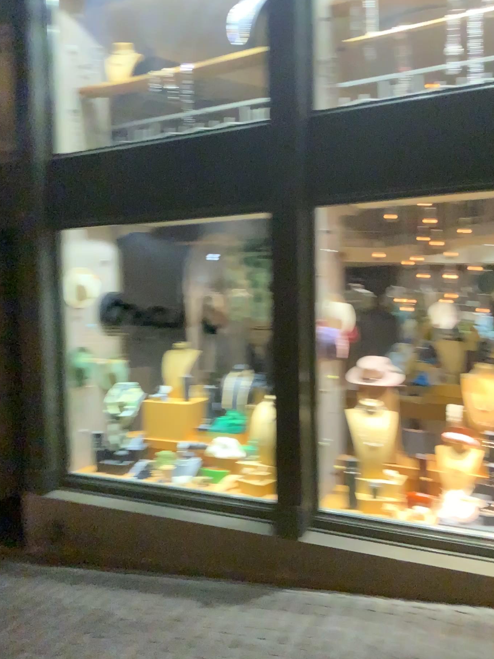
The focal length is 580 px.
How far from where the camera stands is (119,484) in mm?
4092

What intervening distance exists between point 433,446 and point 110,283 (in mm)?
2710

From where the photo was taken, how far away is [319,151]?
3255mm

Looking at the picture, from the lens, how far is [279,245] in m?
3.33

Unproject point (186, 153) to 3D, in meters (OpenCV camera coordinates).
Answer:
(-0.39, -1.13, 3.70)

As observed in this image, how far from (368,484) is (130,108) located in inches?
130

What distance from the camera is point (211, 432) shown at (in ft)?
15.1

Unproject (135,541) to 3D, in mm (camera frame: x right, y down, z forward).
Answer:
(-748, 1418, 3873)

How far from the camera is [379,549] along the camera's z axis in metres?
3.13

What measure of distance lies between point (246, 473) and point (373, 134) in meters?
2.39

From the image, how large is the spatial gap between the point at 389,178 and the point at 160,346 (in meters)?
2.57

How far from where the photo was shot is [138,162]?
152 inches

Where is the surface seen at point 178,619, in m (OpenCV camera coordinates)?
(-0.36, 1.52, 3.03)

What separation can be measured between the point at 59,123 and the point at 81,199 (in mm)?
578

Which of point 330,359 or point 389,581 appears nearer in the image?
point 389,581

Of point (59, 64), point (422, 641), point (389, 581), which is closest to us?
point (422, 641)

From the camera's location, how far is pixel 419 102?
2992 millimetres

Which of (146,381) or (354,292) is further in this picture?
(146,381)

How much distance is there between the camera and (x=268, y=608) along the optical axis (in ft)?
10.0

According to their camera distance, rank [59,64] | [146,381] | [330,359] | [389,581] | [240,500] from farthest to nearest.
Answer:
[146,381] > [59,64] > [240,500] > [330,359] > [389,581]

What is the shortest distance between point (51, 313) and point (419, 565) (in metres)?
2.93

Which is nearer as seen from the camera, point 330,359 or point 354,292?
point 330,359

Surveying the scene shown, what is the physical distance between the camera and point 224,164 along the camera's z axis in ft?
11.7
